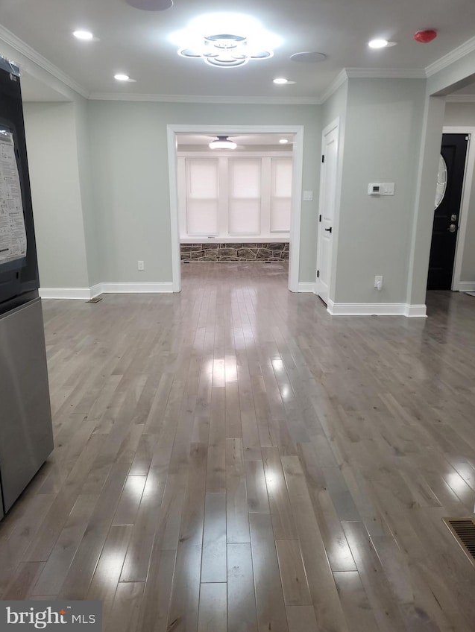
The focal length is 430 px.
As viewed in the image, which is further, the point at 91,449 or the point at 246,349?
the point at 246,349

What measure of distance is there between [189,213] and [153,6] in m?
7.10

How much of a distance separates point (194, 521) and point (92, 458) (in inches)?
29.1

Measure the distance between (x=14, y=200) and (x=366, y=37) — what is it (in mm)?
3290

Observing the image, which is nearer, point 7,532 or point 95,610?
point 95,610

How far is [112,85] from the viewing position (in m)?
5.20

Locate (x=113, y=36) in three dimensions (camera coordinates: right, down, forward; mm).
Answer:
(-1036, -2343, 3621)

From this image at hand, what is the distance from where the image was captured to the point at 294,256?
6.32m

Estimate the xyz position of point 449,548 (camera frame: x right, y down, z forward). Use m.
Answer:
(0.81, 0.89, 1.66)

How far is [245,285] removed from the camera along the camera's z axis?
7.17 m

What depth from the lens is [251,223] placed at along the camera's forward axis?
1019 centimetres

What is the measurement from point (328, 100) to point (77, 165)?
327 centimetres

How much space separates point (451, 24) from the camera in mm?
3316

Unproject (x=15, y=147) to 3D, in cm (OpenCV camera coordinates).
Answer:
(-91, -69, 177)

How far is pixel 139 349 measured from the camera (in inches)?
154

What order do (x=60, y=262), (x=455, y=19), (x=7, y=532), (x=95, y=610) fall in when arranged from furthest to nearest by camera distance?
(x=60, y=262) → (x=455, y=19) → (x=7, y=532) → (x=95, y=610)

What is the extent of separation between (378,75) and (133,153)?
10.4 ft

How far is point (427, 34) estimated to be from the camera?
11.4 feet

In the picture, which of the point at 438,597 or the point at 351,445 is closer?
the point at 438,597

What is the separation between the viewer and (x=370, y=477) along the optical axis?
6.86 feet

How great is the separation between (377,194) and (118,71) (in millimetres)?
3129

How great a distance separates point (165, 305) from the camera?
18.3 feet

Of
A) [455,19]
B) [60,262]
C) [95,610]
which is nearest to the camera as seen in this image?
[95,610]
